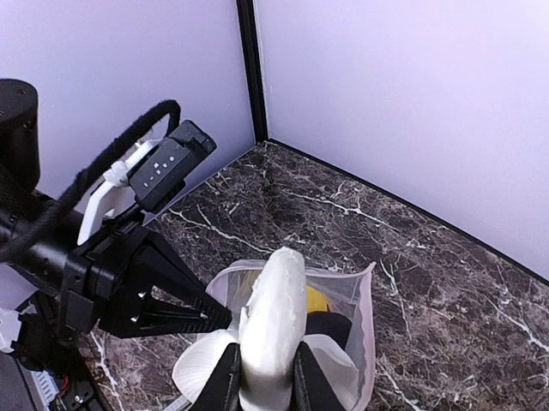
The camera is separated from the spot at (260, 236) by 23.6 inches.
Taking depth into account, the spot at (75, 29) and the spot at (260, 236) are 21.7 inches apart.
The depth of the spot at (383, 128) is 23.3 inches.
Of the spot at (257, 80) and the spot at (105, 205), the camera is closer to the spot at (105, 205).
